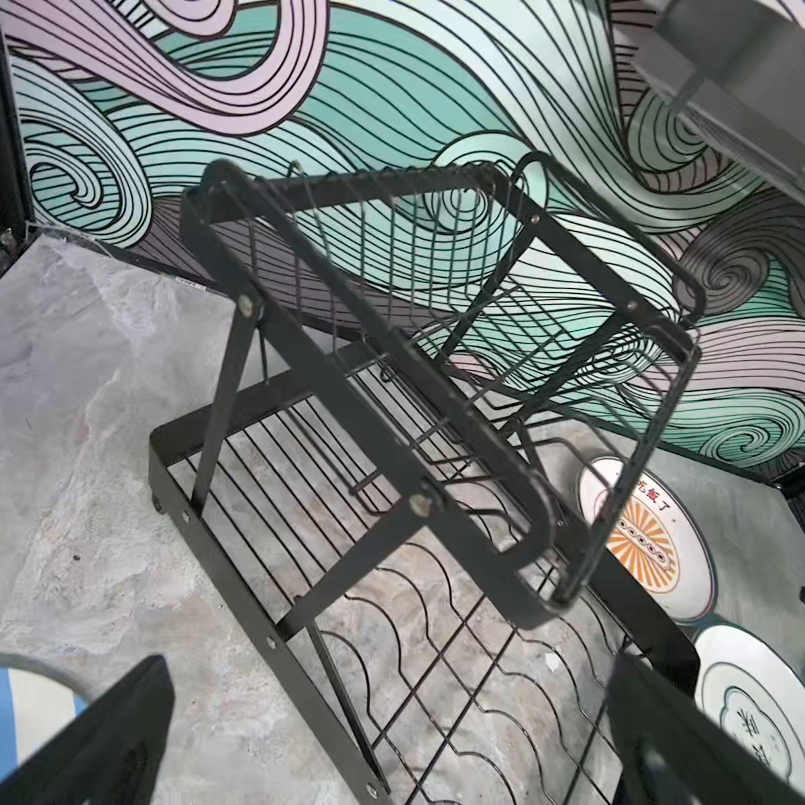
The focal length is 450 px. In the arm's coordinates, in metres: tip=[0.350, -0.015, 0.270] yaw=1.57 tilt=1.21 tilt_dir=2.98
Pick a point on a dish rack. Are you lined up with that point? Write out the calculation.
Dish rack: pixel (280, 467)
Where the gripper would land if lowered vertically: (229, 769)
Offset right in the picture ≈ -0.002 m
Offset up in the picture ≈ 0.200 m
Picture right, in the arm's axes = (cos(yaw), sin(yaw)) = (cos(1.57), sin(1.57)) = (0.001, 1.000)
Picture up, in the arm's axes = (-sin(yaw), cos(yaw)) = (-1.000, 0.001)
Move = offset right × picture right + offset up × picture up = -0.002 × (0.001, 1.000) + 0.200 × (-1.000, 0.001) = (-0.200, -0.002) m
New position = tip + move = (0.350, -0.015) + (-0.200, -0.002) = (0.150, -0.017) m
Distance to move = √((-0.200)² + (-0.002)²) = 0.200 m
Lined up (within 0.02 m)? 0.200 ≥ 0.02, so no
